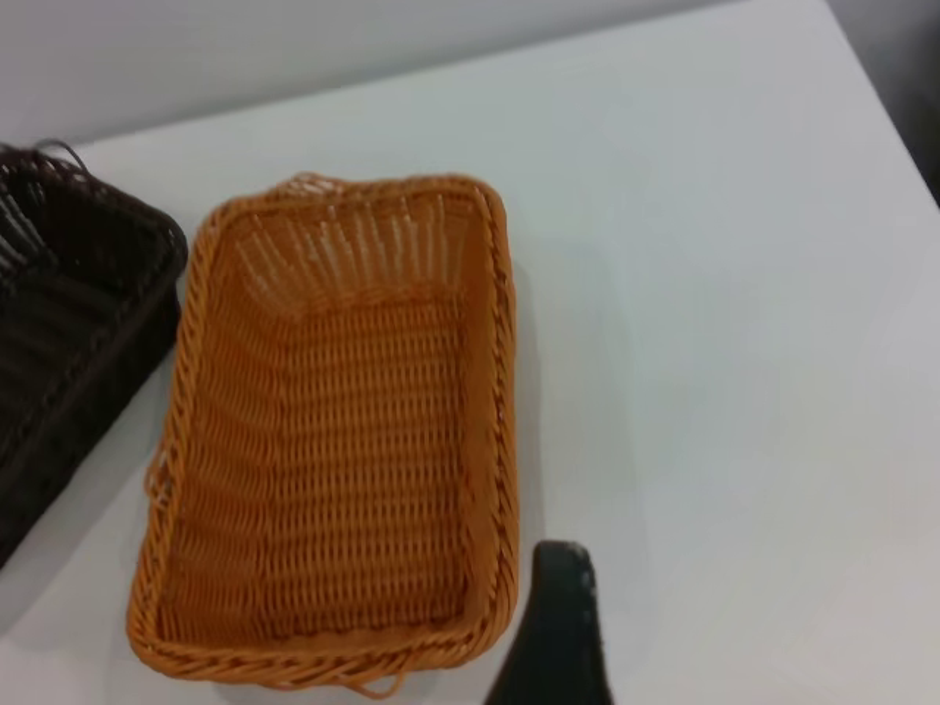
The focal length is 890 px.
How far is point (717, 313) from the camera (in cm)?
57.1
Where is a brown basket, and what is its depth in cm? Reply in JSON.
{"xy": [340, 439], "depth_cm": 56.3}
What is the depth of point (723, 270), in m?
0.59
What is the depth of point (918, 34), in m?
0.81
